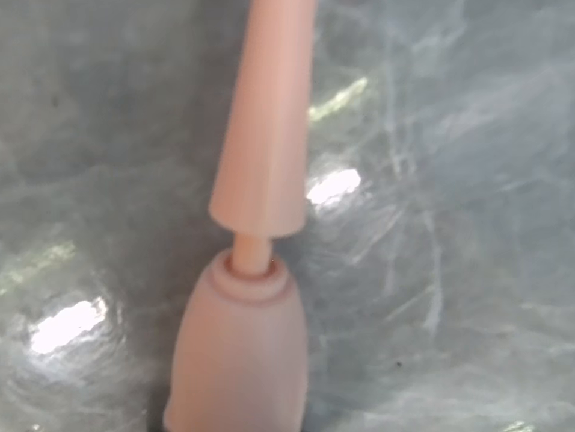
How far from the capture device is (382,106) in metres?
0.069

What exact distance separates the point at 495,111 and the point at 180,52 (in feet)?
0.173

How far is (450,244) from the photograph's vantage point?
83 millimetres

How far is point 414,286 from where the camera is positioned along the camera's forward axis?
0.282 ft

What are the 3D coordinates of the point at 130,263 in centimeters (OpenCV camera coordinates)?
(-2.9, 0.8, 7.1)

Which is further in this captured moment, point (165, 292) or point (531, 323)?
point (531, 323)

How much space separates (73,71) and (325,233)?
0.049 m

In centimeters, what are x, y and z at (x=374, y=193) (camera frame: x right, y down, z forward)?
(1.5, -0.4, 7.5)

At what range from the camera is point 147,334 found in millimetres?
78

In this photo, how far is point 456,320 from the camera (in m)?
0.092

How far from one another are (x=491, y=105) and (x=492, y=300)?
39mm

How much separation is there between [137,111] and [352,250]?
0.149 feet

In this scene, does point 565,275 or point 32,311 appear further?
point 565,275

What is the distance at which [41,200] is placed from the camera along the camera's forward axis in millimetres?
63

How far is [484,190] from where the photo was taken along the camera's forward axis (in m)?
0.080

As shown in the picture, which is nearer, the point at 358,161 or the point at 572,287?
the point at 358,161

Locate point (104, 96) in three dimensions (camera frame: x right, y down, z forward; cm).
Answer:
(-2.8, -1.7, 5.9)

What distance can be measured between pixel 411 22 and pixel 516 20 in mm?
17

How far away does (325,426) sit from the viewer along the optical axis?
0.324 ft

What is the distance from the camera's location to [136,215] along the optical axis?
0.222ft
